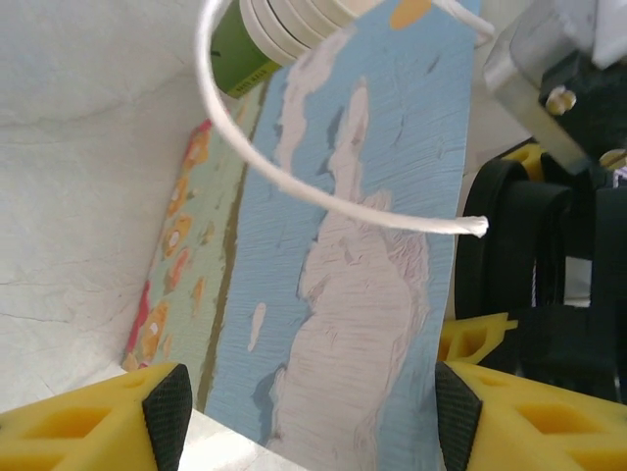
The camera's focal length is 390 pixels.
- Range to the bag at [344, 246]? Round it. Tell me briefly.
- About 13 cm from the camera.
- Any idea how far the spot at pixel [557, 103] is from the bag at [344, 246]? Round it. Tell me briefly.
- ~7 cm
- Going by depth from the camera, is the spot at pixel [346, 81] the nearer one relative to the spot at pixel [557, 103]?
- No.
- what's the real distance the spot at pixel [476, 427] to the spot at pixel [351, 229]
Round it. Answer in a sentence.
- I'd say 7 cm.
